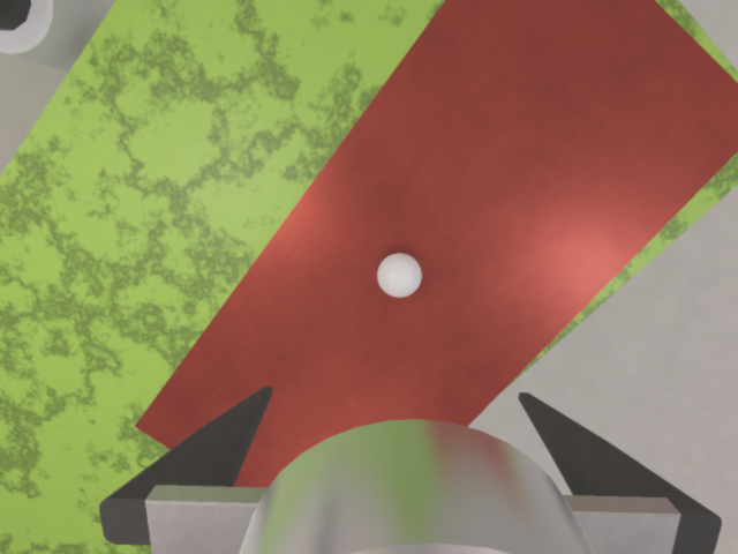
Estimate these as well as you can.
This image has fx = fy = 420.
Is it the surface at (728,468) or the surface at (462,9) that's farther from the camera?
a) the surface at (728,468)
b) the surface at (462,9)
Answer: a
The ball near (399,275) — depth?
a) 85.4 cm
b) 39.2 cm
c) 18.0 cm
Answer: b
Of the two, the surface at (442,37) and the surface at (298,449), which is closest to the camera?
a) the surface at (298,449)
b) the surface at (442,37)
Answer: b
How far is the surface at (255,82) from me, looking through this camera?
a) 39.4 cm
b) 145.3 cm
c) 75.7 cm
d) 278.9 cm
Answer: a
